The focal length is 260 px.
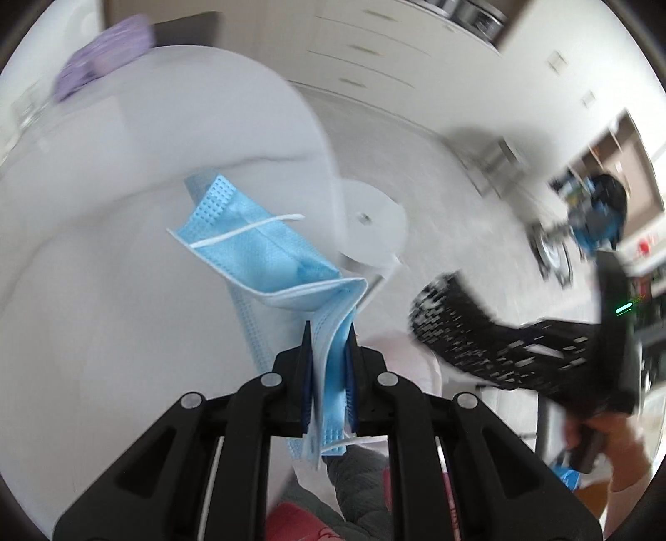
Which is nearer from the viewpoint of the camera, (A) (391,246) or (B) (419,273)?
(A) (391,246)

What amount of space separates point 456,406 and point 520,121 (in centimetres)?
225.3

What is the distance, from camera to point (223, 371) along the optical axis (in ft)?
0.669

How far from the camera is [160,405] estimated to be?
0.572 feet

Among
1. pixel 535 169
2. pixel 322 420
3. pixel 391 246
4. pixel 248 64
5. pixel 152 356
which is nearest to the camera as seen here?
pixel 322 420

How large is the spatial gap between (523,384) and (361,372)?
0.126 m

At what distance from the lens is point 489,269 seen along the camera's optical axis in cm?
136.1

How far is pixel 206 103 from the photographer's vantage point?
0.324 m

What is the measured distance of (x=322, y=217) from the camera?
0.944 ft

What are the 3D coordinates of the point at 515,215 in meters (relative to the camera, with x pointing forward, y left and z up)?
(1.694, -1.564, 0.473)

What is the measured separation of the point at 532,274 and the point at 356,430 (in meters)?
2.095

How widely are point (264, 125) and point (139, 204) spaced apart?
0.683 feet

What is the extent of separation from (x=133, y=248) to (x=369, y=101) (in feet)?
6.471

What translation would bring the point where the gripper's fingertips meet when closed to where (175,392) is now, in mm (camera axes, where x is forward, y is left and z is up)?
(54, 138, -74)

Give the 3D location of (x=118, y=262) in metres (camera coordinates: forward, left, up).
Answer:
(0.208, 0.227, 0.010)

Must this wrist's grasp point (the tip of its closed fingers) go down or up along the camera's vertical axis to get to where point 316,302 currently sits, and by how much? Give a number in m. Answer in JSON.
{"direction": "up", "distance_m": 0.022}

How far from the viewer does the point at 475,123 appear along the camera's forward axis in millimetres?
1508

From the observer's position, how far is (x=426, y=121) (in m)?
1.658

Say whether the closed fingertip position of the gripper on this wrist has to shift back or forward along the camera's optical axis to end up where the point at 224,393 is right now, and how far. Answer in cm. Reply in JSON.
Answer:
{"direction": "forward", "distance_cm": 6.6}

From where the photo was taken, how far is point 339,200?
307 millimetres

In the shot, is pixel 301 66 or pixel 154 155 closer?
pixel 154 155

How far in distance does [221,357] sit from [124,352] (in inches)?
4.11

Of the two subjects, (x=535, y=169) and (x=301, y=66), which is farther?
(x=535, y=169)

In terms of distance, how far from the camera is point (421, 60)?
1.201 m

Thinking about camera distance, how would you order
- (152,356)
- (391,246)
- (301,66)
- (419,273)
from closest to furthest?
(152,356)
(391,246)
(419,273)
(301,66)

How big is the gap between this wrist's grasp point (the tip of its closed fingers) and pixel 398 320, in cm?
102.3

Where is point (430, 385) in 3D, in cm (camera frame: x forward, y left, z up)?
(49.1, -22.4, -24.9)
